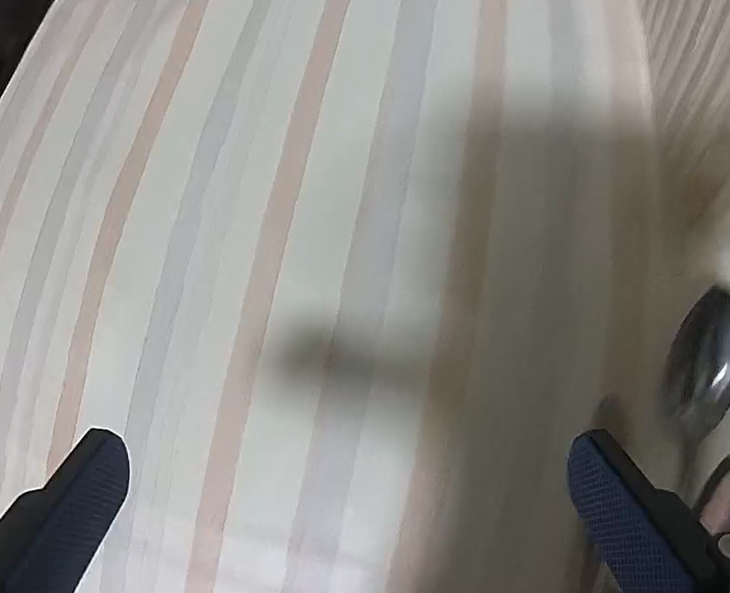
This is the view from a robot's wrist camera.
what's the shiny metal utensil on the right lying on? a pale, cloth-like surface
I'd like to know the distance between the point at (697, 500) and the spoons near (703, 366). A rough figure will do. Approximately 2 inches
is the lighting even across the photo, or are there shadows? uneven, with soft shadows
The point at (337, 507) — depth? A rough figure will do. Approximately 7 inches
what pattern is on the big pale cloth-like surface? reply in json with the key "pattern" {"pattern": "stripes"}
Tell me the distance from the camera to the point at (42, 8). A rough figure will do. Approximately 11 inches
